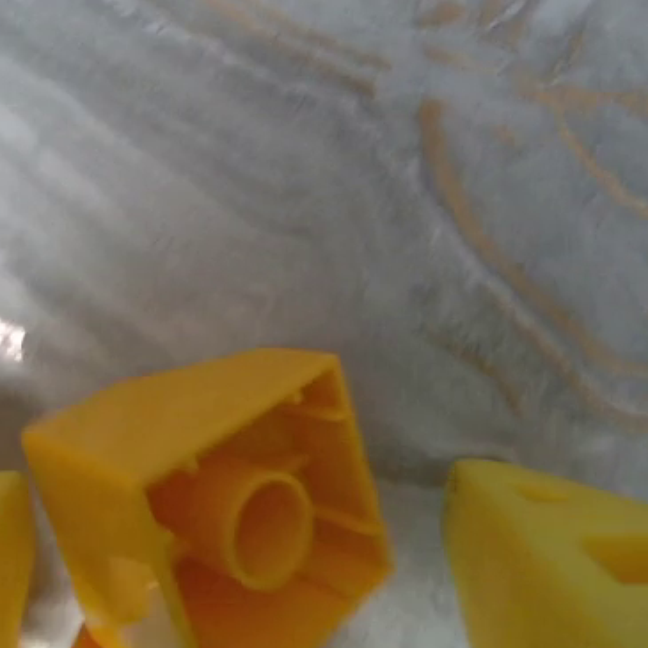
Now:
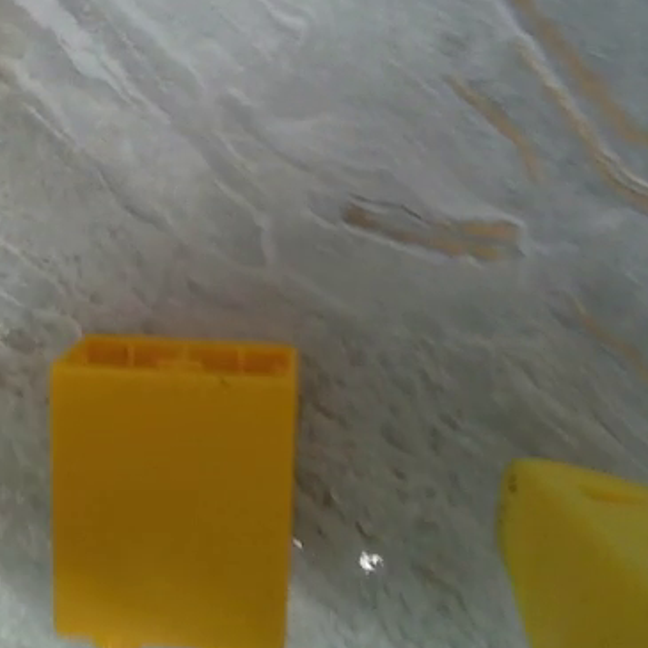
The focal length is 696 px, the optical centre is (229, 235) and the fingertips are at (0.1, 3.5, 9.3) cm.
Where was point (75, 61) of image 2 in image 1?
[54, 342]
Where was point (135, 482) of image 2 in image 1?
out of view
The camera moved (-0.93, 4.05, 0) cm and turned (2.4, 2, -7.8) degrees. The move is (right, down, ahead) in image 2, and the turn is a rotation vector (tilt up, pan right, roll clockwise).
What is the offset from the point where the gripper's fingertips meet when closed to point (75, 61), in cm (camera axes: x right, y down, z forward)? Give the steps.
Same point in image 1: (54, 342)
Lens distortion: small
Without the rotation = (54, 342) rotated by (-2.4, -2, 7.8) degrees = (12, 346)
Disparity in y = 346 - 61 = 285 px
Pixels from centre = 346 - 235 = 111 px
Depth = (focal length · move down - pixels from centre · move ahead) / disparity = (696 · 4.05 - 111 · 0) / 285 = (2818.8 - 0) / 285 = 2818.8 / 285 = 9.9 cm
Right of the camera = (x - centre x) · depth / focal length = (75 - 229) · 9.9 / 696 = -2.2 cm
Down from the camera = (y - centre y) · depth / focal length = (61 - 235) · 9.9 / 696 = -2.5 cm
Offset = (right, down, depth) - fingertips = (-2.2, -2.5, 9.9) - (0.1, 3.5, 9.3) = (-2.3, -6.0, 0.6) cm
Between the fingers? no
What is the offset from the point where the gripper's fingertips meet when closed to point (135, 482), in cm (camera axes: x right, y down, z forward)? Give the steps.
Same point in image 1: out of view, so can't triangulate
Depth by eye ≈ 8.9 cm
Right of the camera = (x - centre x) · depth / focal length = (135 - 229) · 8.9 / 696 = -1.2 cm
Down from the camera = (y - centre y) · depth / focal length = (482 - 235) · 8.9 / 696 = 3.2 cm
Offset = (right, down, depth) - fingertips = (-1.2, 3.2, 8.9) - (0.1, 3.5, 9.3) = (-1.3, -0.3, -0.4) cm
Between the fingers? yes
